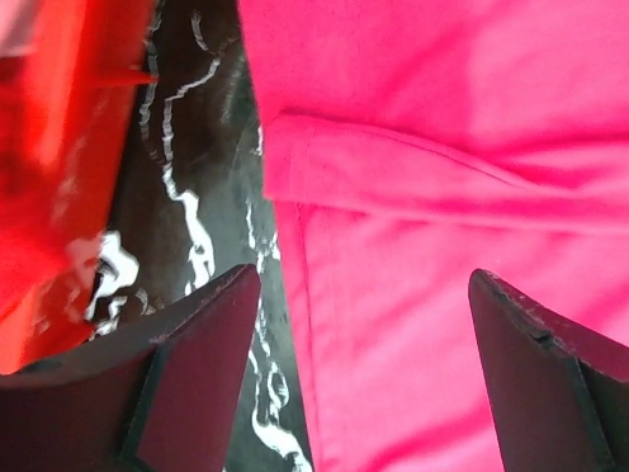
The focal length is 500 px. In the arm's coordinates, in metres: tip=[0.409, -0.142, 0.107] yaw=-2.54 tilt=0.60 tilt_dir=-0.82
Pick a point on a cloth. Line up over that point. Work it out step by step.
Cloth: pixel (540, 116)
Going straight down, the gripper lands at: (384, 208)
Error right in the image ≈ 0.068 m
Error up in the image ≈ 0.044 m
Image right, in the arm's axes = (cos(yaw), sin(yaw)) = (cos(-2.54), sin(-2.54)) = (-0.824, -0.566)
Image up, in the arm's axes = (-sin(yaw), cos(yaw)) = (0.566, -0.824)
Move = error right · image right + error up · image up = 0.068 · (-0.824, -0.566) + 0.044 · (0.566, -0.824) = (-0.031, -0.075) m
Target = tip + move = (0.409, -0.142) + (-0.031, -0.075) = (0.378, -0.217) m
Distance to move = √((-0.031)² + (-0.075)²) = 0.081 m
Lined up before moving (within 0.02 m)? 0.081 ≥ 0.02, so no
